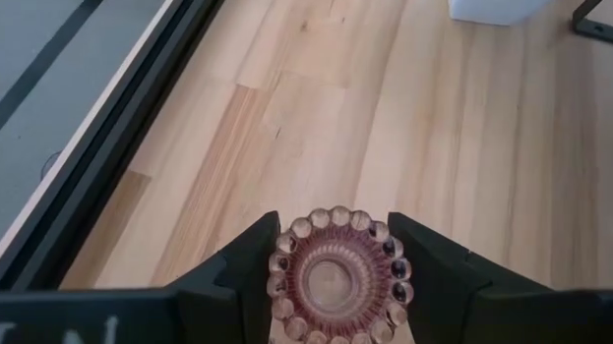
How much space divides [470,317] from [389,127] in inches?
6.11

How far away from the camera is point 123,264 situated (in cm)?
16.5

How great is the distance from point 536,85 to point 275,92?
183 millimetres

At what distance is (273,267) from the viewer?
84 millimetres

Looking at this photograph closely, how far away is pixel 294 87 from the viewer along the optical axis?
210 mm

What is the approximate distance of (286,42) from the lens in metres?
0.224

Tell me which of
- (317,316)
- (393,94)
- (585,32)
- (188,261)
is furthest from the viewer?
(585,32)

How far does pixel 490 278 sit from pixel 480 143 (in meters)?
0.164

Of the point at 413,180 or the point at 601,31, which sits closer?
the point at 413,180

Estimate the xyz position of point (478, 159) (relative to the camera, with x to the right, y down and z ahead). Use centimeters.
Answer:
(10.8, -0.8, 19.8)

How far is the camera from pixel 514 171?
19.7cm

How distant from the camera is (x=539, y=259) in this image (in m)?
0.177

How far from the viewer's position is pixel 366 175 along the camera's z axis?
0.190 meters

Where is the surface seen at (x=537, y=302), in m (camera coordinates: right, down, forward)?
(0.033, 0.019, 0.045)

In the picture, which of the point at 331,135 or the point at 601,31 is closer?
the point at 331,135

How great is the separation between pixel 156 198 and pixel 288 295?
4.92 inches

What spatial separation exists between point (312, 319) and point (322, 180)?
11.0cm

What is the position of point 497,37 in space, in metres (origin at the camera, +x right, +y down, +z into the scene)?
(0.142, -0.100, 0.236)

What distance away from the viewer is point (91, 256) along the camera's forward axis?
0.543ft

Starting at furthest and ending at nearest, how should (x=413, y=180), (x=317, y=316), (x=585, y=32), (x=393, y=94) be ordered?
(x=585, y=32), (x=393, y=94), (x=413, y=180), (x=317, y=316)

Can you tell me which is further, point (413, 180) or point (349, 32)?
point (349, 32)

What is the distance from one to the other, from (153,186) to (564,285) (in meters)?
0.235

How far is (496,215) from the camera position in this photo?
185 mm
